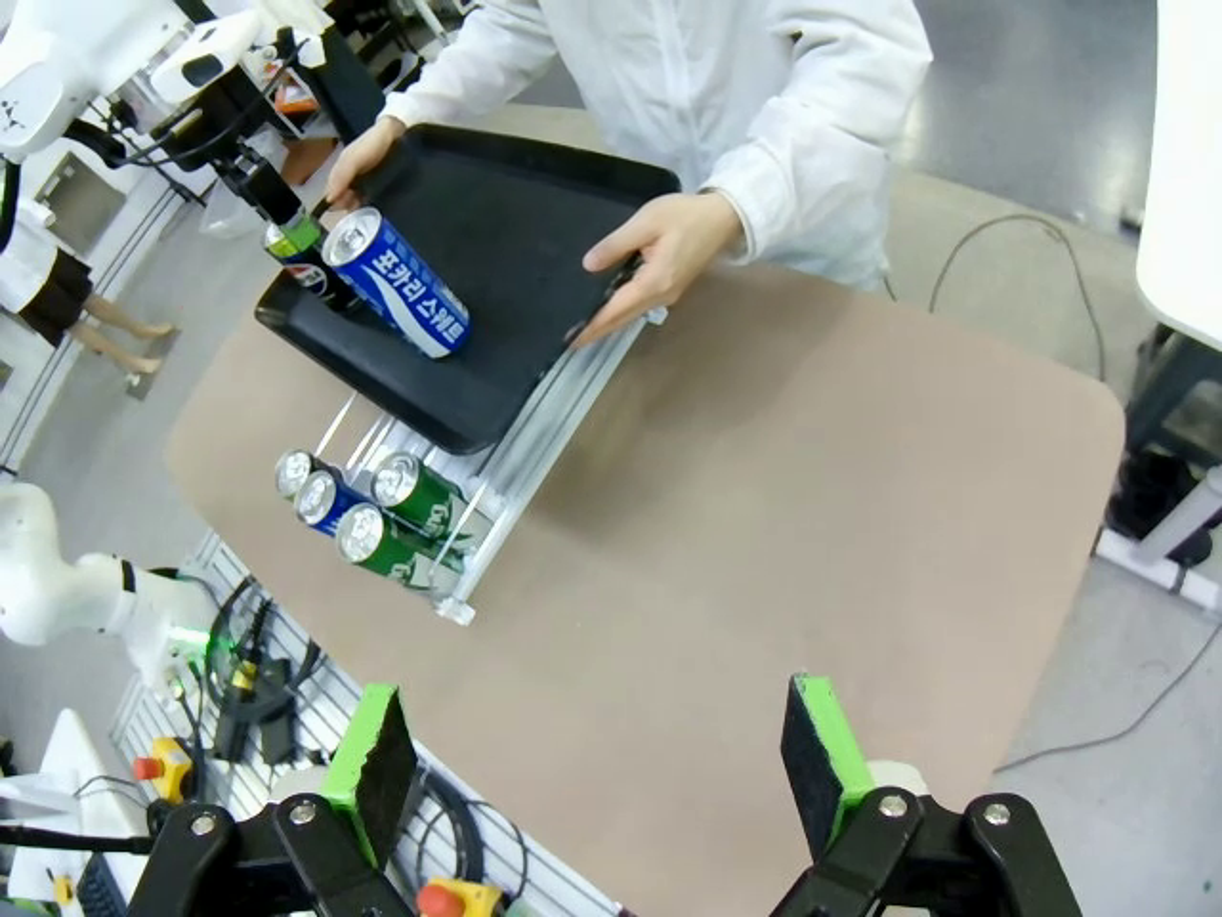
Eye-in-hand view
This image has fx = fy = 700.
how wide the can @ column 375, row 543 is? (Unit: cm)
roughly 4.6 cm
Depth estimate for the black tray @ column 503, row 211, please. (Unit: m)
roughly 0.620 m
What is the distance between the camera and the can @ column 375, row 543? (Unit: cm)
roughly 54.9 cm
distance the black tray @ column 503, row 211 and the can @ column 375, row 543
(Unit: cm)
roughly 32.7 cm
